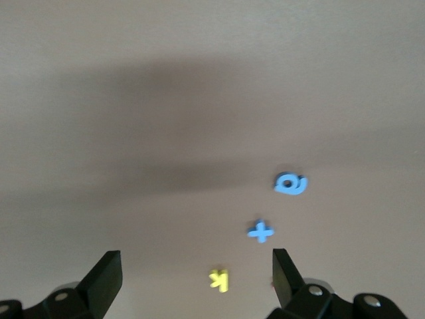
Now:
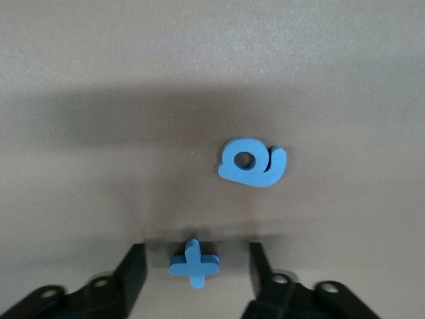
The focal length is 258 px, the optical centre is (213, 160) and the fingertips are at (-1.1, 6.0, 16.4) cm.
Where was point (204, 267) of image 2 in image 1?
[266, 232]
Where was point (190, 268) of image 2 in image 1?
[258, 233]
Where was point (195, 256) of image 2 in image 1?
[261, 227]
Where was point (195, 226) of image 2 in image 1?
[261, 213]
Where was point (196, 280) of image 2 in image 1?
[261, 238]
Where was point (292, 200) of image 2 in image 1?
[309, 199]
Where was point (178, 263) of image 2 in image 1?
[252, 231]
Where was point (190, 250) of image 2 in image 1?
[259, 224]
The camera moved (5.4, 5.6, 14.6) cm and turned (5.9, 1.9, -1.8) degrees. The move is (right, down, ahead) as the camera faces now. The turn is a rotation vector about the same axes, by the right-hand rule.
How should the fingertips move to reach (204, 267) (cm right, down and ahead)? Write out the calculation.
In image 1: (266, 232)
Lens distortion: small
Without the rotation = (266, 232) rotated by (-5.9, -1.9, 1.8) degrees = (256, 263)
Shift in x = 256 - 204 = 52 px
Pixels from centre = 256 - 213 = 43 px
Depth = (focal length * move right - pixels from centre * move ahead) / shift = (258 * 5.4 - 43 * 14.6) / 52 = (1393.2 - 627.8) / 52 = 765.4 / 52 = 14.7 cm
Right of the camera = (x - centre x) * depth / focal length = (204 - 213) * 14.7 / 258 = -0.5 cm
Down from the camera = (y - centre y) * depth / focal length = (267 - 160) * 14.7 / 258 = 6.1 cm
Offset = (right, down, depth) - fingertips = (-0.5, 6.1, 14.7) - (-1.1, 6.0, 16.4) = (0.6, 0.1, -1.7) cm
Between the fingers? yes
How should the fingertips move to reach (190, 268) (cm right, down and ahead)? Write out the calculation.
In image 1: (258, 233)
Lens distortion: small
Without the rotation = (258, 233) rotated by (-5.9, -1.9, 1.8) degrees = (248, 264)
Shift in x = 248 - 190 = 58 px
Pixels from centre = 248 - 213 = 35 px
Depth = (focal length * move right - pixels from centre * move ahead) / shift = (258 * 5.4 - 35 * 14.6) / 58 = (1393.2 - 511) / 58 = 882.2 / 58 = 15.2 cm
Right of the camera = (x - centre x) * depth / focal length = (190 - 213) * 15.2 / 258 = -1.4 cm
Down from the camera = (y - centre y) * depth / focal length = (268 - 160) * 15.2 / 258 = 6.4 cm
Offset = (right, down, depth) - fingertips = (-1.4, 6.4, 15.2) - (-1.1, 6.0, 16.4) = (-0.3, 0.4, -1.2) cm
Between the fingers? yes
